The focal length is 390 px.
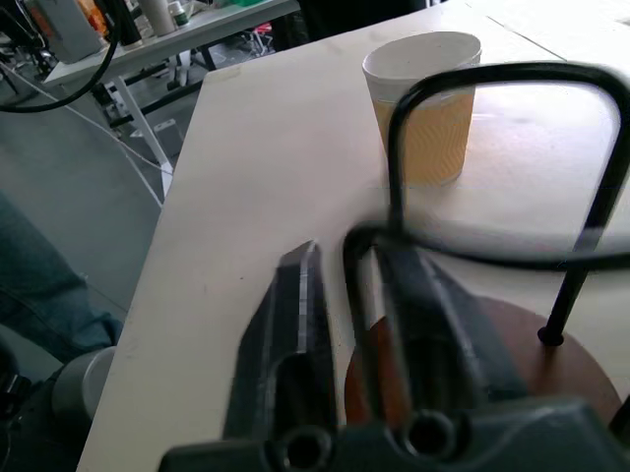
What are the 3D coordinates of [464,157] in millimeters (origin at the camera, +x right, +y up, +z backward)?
(115, 58, -289)

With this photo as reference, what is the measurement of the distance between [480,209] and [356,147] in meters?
0.134

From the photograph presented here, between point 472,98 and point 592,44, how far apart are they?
256mm

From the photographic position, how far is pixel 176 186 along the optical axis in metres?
0.365

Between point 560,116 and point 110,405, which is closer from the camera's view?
point 110,405

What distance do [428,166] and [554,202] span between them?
85mm

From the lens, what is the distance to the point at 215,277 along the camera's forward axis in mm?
260

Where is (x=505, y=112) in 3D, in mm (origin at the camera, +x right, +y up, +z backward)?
(177, 112, -349)

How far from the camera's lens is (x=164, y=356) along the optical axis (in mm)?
222

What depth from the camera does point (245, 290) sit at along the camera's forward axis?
245 millimetres

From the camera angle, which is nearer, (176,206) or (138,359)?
(138,359)

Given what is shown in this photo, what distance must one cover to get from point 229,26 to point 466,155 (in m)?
0.864

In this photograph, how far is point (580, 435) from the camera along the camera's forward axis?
1.85 inches

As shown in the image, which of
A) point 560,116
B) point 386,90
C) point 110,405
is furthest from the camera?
point 560,116

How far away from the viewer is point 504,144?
12.37 inches

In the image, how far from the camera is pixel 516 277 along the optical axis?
212 mm

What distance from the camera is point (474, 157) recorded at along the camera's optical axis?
0.306 metres

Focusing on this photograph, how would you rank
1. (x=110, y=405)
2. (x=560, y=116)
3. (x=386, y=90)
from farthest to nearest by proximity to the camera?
(x=560, y=116), (x=386, y=90), (x=110, y=405)

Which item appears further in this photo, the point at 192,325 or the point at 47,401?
the point at 47,401

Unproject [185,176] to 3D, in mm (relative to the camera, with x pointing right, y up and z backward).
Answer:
(-121, 58, -376)

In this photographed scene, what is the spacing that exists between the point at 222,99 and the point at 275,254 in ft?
1.082

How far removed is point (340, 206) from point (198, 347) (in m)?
0.140

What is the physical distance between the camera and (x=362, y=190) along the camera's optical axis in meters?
0.301
